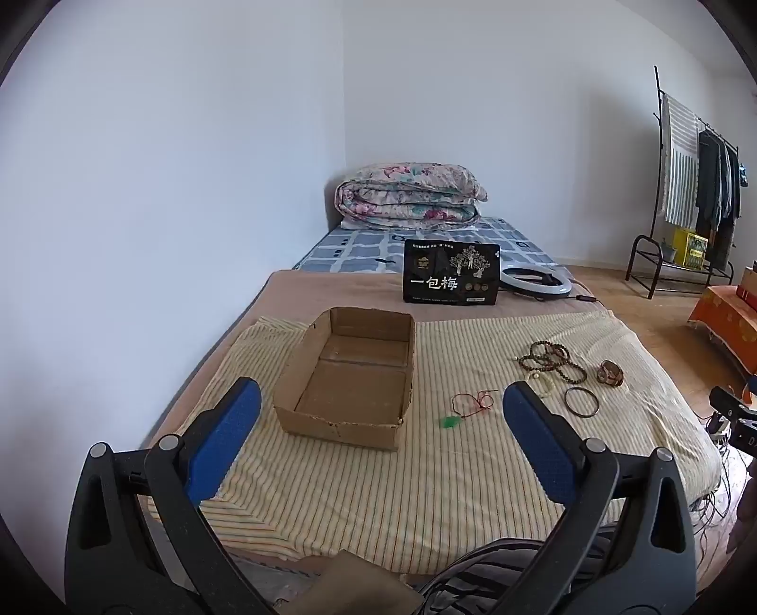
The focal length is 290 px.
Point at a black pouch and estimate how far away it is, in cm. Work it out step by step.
Pixel: (443, 272)
Edges: (403, 270), (499, 275)
Size in pixels = √((499 - 403)² + (275 - 270)²) = 96 px
Actual size ≈ 23.3 cm
Depth = focal length × actual size / size in pixels = 290 × 23.3 / 96 = 70.4 cm
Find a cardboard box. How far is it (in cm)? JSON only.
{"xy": [345, 385], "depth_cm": 44.6}
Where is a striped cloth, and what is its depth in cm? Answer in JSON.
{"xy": [414, 509], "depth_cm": 26.4}
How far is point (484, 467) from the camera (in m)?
0.30
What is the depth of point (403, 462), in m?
0.32
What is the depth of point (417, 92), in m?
1.47
